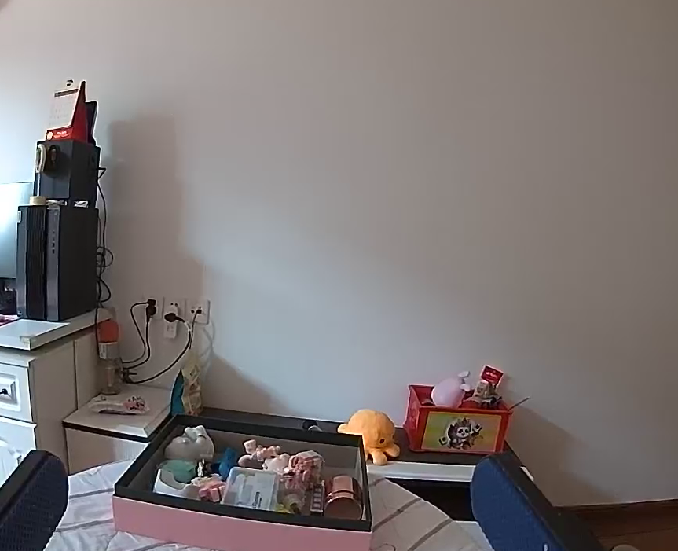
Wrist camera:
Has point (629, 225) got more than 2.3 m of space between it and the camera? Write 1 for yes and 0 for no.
0
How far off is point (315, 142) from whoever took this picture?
1.66 m
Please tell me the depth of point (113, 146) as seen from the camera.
1.64 m
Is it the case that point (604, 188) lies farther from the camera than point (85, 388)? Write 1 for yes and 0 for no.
1
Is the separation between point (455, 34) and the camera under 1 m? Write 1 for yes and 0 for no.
0
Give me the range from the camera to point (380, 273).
1.68 m
